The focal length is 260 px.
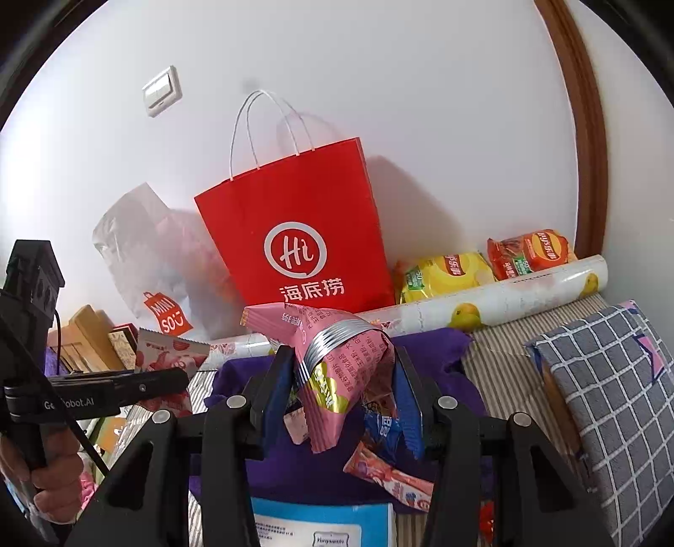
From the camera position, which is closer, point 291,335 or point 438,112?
point 291,335

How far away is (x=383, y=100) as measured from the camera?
1.089ft

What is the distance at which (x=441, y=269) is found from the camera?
393mm

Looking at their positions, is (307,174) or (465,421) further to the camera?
(307,174)

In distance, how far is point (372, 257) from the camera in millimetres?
337

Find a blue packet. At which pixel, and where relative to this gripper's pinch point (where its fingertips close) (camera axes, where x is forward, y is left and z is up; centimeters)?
[386,430], offset (10.2, -4.4, -10.9)

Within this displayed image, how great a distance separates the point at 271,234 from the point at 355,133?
0.711 ft

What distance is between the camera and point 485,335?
327 mm

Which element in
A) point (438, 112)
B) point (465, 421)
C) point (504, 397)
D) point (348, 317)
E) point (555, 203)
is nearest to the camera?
point (465, 421)

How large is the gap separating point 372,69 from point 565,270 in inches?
17.11

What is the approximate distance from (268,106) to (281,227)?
0.229 meters

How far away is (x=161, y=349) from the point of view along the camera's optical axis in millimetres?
173

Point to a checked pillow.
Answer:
(611,404)

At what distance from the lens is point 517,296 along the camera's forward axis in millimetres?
298

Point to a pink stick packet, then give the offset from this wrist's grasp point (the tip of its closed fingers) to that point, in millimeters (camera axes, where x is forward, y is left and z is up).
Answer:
(388, 474), offset (43, -37, -120)

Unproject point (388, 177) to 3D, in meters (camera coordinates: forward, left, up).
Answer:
(0.401, -0.077, 0.182)

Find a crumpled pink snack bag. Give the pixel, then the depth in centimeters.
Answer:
(338, 362), 9.3 centimeters

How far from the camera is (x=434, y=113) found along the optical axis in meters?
0.335

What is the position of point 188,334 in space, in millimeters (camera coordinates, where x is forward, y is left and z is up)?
(392, 270, -84)

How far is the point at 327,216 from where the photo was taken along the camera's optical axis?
12.09 inches

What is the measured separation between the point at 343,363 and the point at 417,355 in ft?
0.792
